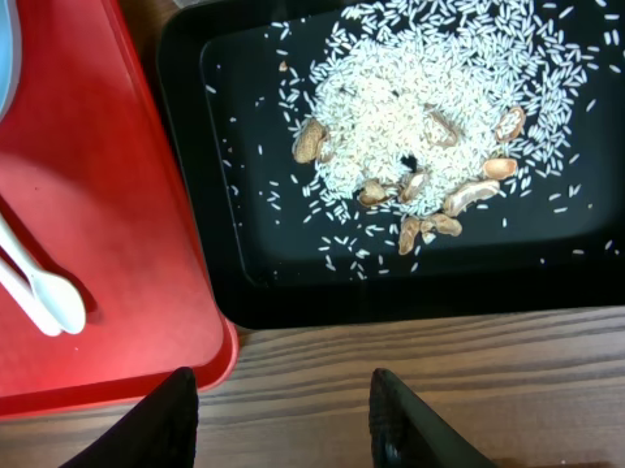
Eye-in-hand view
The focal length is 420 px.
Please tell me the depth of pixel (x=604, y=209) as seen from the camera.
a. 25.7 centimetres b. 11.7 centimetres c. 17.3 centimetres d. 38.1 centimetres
a
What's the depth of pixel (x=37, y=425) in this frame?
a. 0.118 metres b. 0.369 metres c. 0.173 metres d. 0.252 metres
b
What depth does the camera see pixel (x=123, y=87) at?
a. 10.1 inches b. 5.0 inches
a
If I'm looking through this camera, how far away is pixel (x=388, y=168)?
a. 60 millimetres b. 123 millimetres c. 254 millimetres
c
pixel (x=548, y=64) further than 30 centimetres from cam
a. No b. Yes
a
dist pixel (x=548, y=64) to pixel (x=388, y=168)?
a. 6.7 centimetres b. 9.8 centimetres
b
